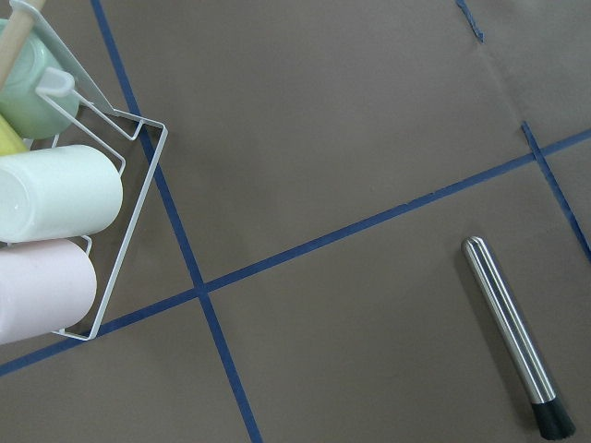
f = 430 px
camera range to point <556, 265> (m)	0.462
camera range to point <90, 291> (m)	0.336
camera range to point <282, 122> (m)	0.471
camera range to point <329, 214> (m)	0.456
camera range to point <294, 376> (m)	0.425
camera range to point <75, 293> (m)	0.321
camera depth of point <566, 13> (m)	0.519
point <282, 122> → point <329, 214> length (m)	0.114
